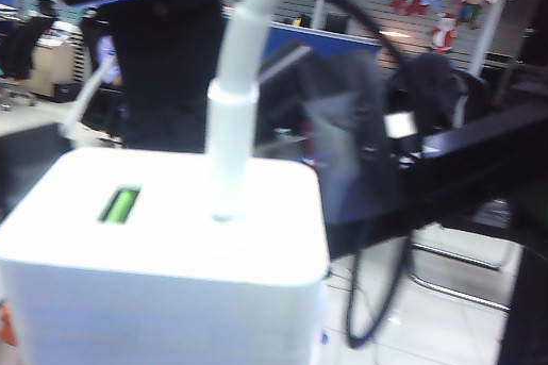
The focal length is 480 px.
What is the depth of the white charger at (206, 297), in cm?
6.3
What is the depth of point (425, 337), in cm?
211.5
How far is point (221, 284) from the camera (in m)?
0.060
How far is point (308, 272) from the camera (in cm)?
6.0
